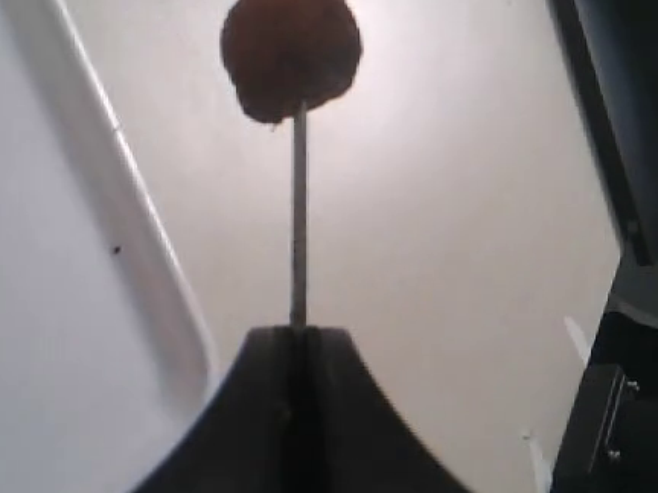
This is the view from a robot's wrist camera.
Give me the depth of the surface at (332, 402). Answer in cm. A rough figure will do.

Estimated at 9 cm.

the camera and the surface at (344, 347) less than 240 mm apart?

yes

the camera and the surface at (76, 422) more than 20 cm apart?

yes

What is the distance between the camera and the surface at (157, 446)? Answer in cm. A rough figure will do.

The camera is 28 cm from the surface at (157, 446).

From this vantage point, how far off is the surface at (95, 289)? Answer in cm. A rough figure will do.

About 27 cm from the camera.

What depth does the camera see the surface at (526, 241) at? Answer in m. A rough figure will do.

0.56 m, roughly.

